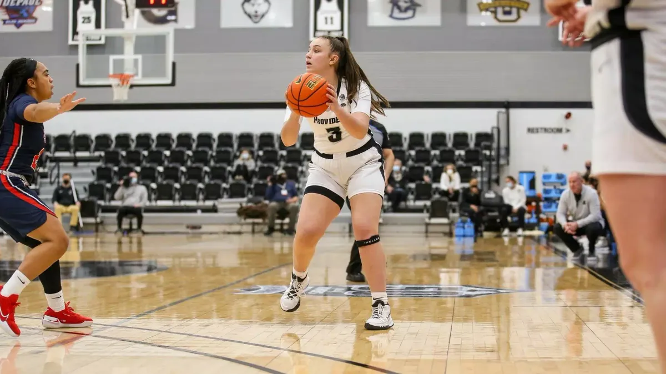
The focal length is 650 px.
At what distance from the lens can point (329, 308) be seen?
4.63 metres

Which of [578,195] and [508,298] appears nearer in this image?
[508,298]

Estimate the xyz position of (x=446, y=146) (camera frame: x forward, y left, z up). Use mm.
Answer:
(18094, -3177, 1126)

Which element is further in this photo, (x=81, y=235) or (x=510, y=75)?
(x=510, y=75)

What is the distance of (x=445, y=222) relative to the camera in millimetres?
15422

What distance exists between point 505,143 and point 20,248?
13337mm

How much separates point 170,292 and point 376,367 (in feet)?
10.2

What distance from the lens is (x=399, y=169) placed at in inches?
637

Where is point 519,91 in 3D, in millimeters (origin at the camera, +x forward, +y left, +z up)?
(19188, -5544, 2842)

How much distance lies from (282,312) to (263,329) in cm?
65

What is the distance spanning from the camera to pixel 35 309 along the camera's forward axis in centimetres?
458

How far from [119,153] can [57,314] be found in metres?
15.0

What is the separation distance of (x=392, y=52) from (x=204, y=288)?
1472cm

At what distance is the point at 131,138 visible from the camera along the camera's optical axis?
756 inches

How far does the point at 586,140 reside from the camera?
18.8m

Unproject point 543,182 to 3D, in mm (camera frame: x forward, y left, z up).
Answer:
(18328, -5972, 118)

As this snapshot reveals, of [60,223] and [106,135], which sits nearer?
[60,223]

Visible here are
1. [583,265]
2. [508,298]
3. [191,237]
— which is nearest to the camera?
[508,298]

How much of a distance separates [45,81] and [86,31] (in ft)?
39.9

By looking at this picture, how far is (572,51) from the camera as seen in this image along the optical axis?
1912 cm

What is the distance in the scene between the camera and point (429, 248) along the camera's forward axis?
11.0 meters

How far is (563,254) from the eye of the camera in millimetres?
9648

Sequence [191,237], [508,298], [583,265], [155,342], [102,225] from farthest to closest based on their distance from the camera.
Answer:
[102,225], [191,237], [583,265], [508,298], [155,342]
